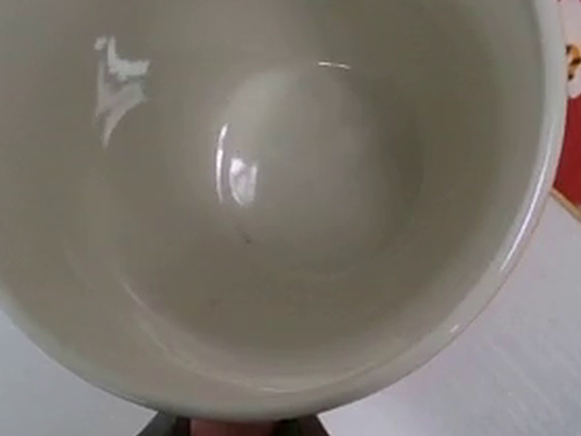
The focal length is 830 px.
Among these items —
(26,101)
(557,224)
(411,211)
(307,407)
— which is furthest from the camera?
(557,224)

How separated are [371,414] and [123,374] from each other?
0.352 feet

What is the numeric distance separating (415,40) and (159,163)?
0.155 feet

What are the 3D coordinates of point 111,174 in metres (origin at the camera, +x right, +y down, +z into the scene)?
(-0.030, -0.007, 0.138)

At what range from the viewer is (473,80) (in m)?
0.124

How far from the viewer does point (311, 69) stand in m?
0.149

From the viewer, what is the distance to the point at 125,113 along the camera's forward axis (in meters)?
0.139

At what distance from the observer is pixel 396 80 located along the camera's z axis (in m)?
0.142

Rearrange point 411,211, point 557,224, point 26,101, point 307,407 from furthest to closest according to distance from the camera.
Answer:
point 557,224, point 411,211, point 26,101, point 307,407

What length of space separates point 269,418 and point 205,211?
0.058 metres

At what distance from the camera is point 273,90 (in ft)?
0.493

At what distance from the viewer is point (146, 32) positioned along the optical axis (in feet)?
0.442

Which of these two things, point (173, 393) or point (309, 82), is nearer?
point (173, 393)

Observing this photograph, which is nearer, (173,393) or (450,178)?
(173,393)

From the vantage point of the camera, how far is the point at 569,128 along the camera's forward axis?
0.625 ft

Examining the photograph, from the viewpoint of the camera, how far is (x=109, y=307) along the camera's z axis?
124 mm

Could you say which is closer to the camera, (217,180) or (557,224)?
(217,180)

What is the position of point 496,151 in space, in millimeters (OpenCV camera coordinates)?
(28, -9, 116)

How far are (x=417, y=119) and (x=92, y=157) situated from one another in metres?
0.055

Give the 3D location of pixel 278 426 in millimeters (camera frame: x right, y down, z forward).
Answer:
(-2, 31, 122)

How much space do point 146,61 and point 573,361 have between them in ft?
0.380

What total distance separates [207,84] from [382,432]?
0.324ft

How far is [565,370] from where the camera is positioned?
7.34 inches
